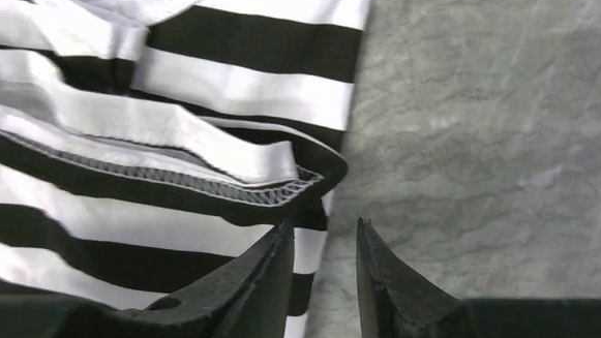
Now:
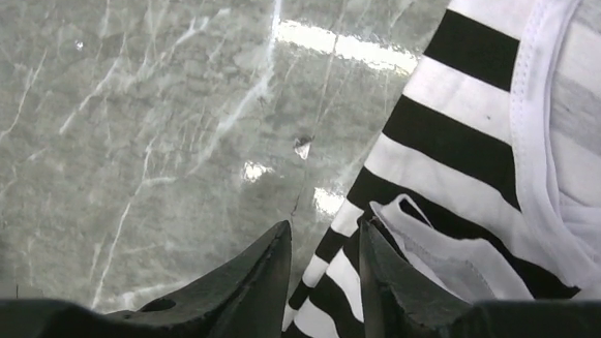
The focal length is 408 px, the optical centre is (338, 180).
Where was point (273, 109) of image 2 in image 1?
out of view
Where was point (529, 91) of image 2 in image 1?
out of view
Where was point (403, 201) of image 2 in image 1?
out of view
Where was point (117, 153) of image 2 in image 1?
out of view
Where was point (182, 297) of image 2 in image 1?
on the gripper
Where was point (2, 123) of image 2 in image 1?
out of view
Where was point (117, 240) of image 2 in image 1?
out of view
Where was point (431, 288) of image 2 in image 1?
on the gripper
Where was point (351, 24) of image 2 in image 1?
out of view
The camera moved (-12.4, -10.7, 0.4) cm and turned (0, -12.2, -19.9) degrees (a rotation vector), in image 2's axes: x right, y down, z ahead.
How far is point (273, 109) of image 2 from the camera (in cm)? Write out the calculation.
Match in image 1: out of view, so can't triangulate
Estimated depth ≈ 21.9 cm
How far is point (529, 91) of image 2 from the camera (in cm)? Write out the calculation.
Match in image 1: out of view, so can't triangulate
Estimated depth ≈ 16.7 cm
